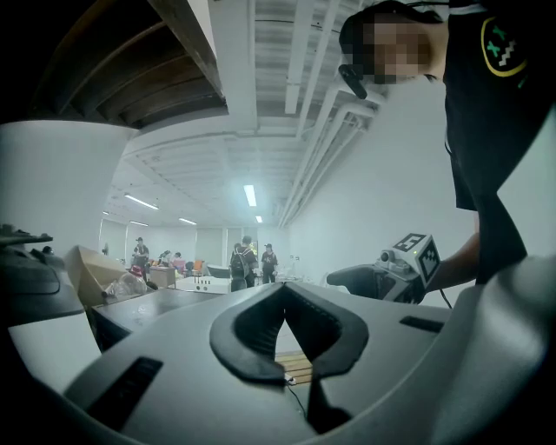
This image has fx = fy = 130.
Prompt: Distance of the point at 225,147 from the lens? [meters] Number only.
Response: 1.70

Prompt: Compared to the point at 322,268, how much farther from the lens is the point at 169,202? [meters] Number only.
Response: 1.11

Prompt: depth of the point at 188,158
[meters] Number only.
Response: 1.86

Prompt: Say the depth of the point at 188,237. [meters] Number only.
Response: 4.64

Prompt: What's the camera's distance to the point at 324,247? [meters] Number only.
Response: 2.24

